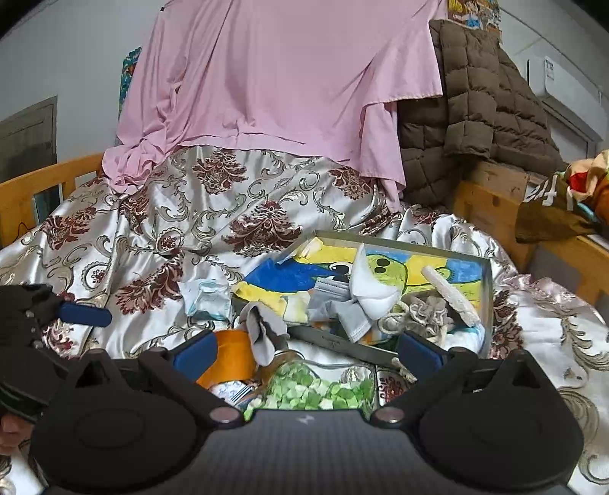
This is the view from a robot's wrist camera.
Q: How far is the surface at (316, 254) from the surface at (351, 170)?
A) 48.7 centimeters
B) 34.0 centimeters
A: B
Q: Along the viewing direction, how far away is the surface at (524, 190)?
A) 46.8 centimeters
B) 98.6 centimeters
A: A
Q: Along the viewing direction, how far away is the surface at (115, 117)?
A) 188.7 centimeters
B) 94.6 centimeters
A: B
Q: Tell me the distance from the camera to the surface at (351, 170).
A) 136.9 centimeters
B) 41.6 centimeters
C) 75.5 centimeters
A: C
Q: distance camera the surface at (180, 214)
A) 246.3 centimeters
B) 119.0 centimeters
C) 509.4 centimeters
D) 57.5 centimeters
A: D
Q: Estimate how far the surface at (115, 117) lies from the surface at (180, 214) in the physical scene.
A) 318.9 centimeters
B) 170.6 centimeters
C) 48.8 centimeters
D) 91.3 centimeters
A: D
